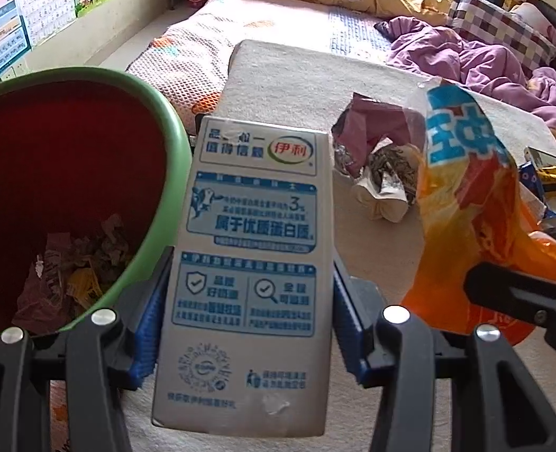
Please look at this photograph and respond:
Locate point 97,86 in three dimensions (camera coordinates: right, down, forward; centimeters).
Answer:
(-14.5, -10.7, 21.3)

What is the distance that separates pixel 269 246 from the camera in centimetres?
10.2

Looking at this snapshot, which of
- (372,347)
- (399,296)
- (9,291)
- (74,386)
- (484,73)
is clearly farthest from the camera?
(484,73)

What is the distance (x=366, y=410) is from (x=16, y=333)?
183mm

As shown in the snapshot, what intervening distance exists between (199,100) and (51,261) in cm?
61.3

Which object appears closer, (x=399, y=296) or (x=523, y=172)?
(x=399, y=296)

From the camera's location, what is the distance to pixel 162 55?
35.01 inches

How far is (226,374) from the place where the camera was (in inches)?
3.36

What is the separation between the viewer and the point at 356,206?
0.255 m

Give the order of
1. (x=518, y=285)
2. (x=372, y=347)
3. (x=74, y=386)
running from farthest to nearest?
(x=518, y=285), (x=372, y=347), (x=74, y=386)

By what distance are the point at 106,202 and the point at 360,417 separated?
31.3cm

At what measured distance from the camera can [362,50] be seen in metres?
1.144

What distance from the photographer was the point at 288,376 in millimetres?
89

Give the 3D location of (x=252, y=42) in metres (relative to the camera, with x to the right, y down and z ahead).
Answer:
(-0.031, -0.239, 0.378)

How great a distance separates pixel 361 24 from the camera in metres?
1.311

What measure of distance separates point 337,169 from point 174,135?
0.466 feet

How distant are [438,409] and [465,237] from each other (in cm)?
13.5

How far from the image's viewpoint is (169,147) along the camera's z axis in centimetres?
17.8

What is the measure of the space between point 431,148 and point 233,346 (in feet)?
0.350

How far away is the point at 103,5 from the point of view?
142.0 cm

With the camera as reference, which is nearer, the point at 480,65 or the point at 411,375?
the point at 411,375

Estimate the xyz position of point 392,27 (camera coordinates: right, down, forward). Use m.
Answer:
(0.552, -0.880, 1.225)

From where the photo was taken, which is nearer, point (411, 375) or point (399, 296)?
point (411, 375)
